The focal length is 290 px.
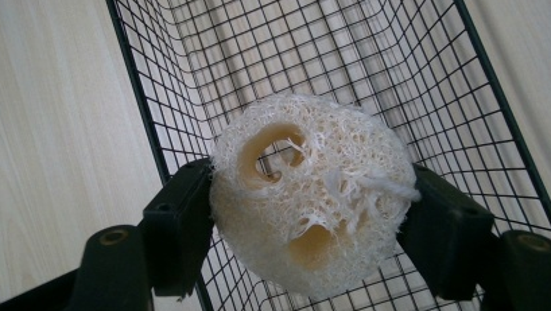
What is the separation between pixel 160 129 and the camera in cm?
21.7

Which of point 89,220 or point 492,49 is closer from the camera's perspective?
point 492,49

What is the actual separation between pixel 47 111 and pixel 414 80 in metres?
0.275

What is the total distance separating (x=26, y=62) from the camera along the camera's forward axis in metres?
0.234

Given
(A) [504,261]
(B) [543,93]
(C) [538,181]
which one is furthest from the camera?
(B) [543,93]

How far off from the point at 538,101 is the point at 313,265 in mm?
198

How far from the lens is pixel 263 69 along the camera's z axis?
210mm

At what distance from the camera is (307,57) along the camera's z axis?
0.678 feet

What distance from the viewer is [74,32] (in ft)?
0.757

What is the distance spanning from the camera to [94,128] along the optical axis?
22.4 centimetres

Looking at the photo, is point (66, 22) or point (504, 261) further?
point (66, 22)

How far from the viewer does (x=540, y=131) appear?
7.28 inches

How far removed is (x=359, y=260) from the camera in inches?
3.23

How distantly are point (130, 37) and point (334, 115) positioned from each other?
20.9 centimetres

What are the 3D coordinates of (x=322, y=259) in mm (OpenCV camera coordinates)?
(13, 29, 82)

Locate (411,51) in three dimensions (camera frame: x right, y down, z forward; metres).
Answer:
(0.084, -0.064, 0.180)

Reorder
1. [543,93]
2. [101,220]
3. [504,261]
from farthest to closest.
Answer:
1. [101,220]
2. [543,93]
3. [504,261]

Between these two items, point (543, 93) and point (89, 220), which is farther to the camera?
point (89, 220)

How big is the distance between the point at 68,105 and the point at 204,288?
0.194 metres

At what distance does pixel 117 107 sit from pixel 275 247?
0.195 m

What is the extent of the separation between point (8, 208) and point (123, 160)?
10.4cm

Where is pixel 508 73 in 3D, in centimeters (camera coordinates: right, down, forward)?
(15.0, -5.3, 18.9)

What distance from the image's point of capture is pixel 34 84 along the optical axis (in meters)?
0.232
